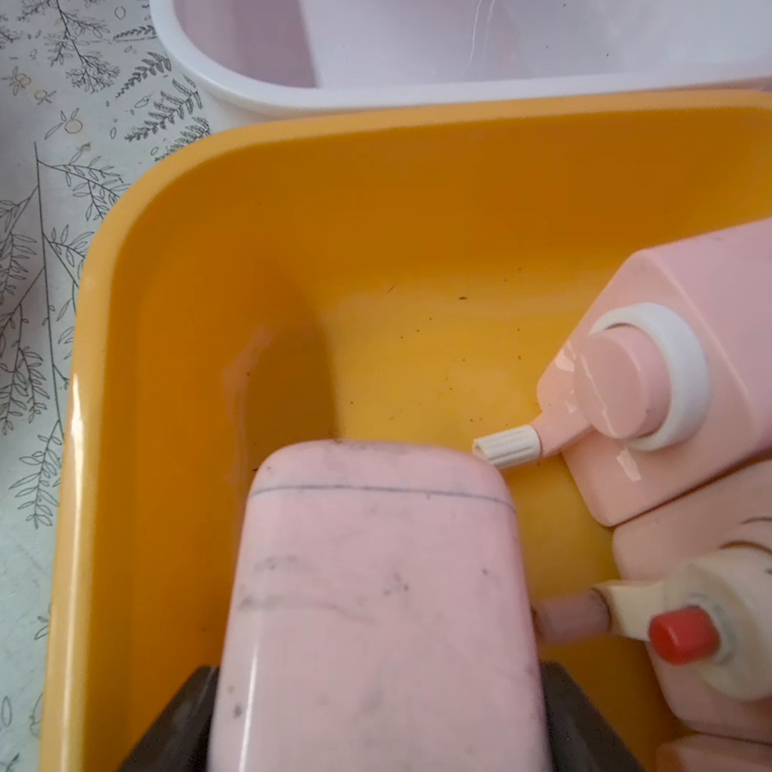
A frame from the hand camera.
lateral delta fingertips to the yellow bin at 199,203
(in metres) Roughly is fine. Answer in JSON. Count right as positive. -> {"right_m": -0.05}
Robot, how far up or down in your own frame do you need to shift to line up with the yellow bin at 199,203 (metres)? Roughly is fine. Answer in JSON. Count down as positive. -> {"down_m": -0.07}
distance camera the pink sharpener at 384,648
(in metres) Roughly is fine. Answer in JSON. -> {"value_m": 0.09}
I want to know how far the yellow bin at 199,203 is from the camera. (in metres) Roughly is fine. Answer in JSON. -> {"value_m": 0.14}
